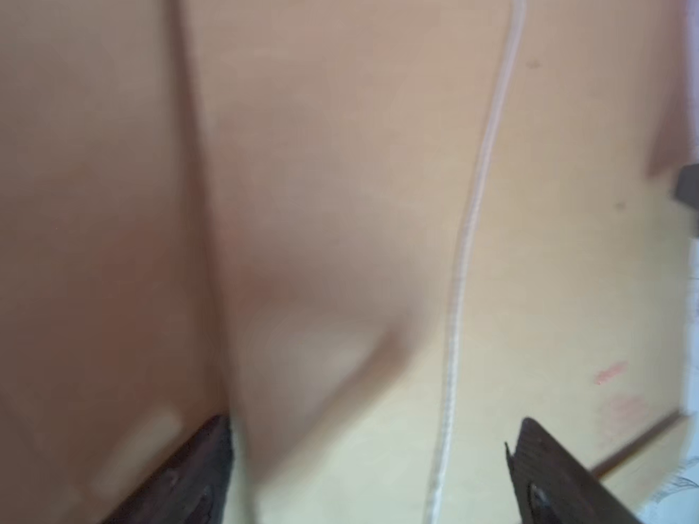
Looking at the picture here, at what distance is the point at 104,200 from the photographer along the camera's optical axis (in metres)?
0.077

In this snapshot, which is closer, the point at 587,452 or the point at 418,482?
the point at 418,482

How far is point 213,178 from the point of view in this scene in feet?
0.278

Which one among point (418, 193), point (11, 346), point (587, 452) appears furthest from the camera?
point (587, 452)

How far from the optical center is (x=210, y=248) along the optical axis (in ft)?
0.285

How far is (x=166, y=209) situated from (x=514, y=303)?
0.391 feet

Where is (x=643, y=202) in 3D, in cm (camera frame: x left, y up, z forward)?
(-15.0, 2.9, 17.0)

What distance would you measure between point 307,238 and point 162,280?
0.113 feet

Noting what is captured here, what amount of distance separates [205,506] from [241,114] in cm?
8.4

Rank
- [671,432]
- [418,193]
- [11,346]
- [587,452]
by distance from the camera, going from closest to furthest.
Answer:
[11,346] → [418,193] → [587,452] → [671,432]

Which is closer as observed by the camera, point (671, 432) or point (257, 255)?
point (257, 255)

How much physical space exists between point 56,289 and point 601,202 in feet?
0.628

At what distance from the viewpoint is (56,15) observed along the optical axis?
2.78 inches

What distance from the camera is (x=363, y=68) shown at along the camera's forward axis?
9.7 cm

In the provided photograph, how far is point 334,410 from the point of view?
10.7 cm

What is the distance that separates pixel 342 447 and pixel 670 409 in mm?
233

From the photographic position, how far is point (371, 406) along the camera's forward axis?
0.112 meters

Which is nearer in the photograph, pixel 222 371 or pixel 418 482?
pixel 222 371

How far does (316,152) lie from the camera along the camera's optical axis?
0.094 m

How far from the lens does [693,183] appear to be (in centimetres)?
15.8

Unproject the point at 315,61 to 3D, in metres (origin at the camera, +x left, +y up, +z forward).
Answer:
(0.009, 0.049, 0.091)

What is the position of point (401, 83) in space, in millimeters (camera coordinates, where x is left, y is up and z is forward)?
(-16, 50, 102)

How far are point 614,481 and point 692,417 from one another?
0.375 feet
